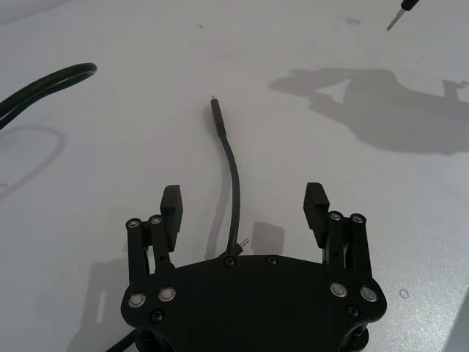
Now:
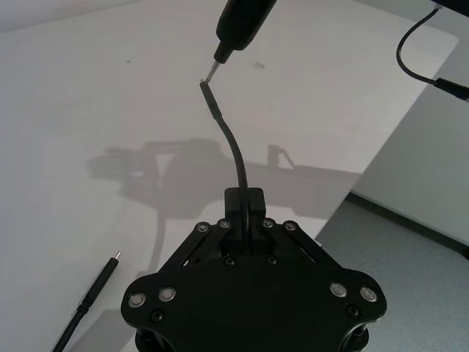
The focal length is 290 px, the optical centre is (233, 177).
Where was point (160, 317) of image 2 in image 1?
on the gripper
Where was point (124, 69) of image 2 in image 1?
[194, 35]
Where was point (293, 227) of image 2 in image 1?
on the gripper
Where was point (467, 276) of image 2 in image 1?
out of view
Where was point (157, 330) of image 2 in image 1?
on the gripper
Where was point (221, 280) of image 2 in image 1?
on the gripper
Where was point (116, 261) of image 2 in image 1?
hidden
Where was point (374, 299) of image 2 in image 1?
on the gripper
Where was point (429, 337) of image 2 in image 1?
out of view
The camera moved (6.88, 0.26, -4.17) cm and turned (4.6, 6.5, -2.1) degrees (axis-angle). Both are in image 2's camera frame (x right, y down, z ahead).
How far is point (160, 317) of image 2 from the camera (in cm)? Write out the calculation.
Same point in image 1: it moves with the camera, so can't triangulate
Estimated depth ≈ 8.8 cm
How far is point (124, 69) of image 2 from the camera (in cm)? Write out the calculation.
Same point in image 1: (194, 35)
Lens distortion: small
With the camera's turn undone = (194, 35) rotated by (-4.6, -6.5, 2.1) degrees = (167, 58)
Parallax in x = 167 - 124 = 43 px
Pixels from centre = 167 - 233 = -66 px
Depth = (focal length × move right - pixels from centre × move ahead) / parallax = (290 × 6.88 - (-66) × (-4.17)) / 43 = (1995.2 - 275.22) / 43 = 1719.98 / 43 = 40.0 cm
